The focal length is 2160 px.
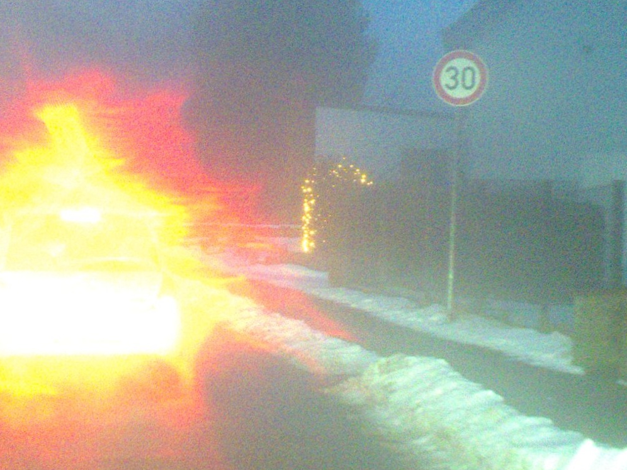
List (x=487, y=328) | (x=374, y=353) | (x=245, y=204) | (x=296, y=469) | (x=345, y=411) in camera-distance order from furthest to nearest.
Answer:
(x=245, y=204) > (x=487, y=328) > (x=374, y=353) > (x=345, y=411) > (x=296, y=469)

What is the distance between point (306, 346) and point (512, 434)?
8.20 metres

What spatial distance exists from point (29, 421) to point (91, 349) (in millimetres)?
711

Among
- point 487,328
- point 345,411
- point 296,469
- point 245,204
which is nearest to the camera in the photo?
point 296,469

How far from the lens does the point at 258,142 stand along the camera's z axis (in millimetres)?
55216

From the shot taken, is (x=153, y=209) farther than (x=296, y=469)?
Yes

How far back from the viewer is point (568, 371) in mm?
18428

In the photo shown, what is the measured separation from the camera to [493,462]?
38.3 feet

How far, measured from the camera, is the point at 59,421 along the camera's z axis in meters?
15.8

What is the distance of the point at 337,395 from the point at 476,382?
2361mm

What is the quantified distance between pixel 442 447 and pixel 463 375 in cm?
217

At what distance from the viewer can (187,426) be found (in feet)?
46.7

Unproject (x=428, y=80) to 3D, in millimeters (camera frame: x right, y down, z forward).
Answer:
(1213, -1627, 22887)

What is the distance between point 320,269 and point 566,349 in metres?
18.1

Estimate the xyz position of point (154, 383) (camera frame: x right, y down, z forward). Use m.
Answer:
(-1.19, 1.10, 16.07)

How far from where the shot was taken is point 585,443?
1119 centimetres

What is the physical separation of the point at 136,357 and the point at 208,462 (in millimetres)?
3789

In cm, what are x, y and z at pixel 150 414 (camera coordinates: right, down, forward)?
(-121, 132, 1592)

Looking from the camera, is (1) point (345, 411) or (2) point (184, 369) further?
(2) point (184, 369)

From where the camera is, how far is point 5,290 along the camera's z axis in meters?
15.9

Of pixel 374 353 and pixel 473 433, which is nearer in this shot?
pixel 473 433

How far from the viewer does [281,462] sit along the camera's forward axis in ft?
40.4

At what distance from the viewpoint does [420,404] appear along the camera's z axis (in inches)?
577
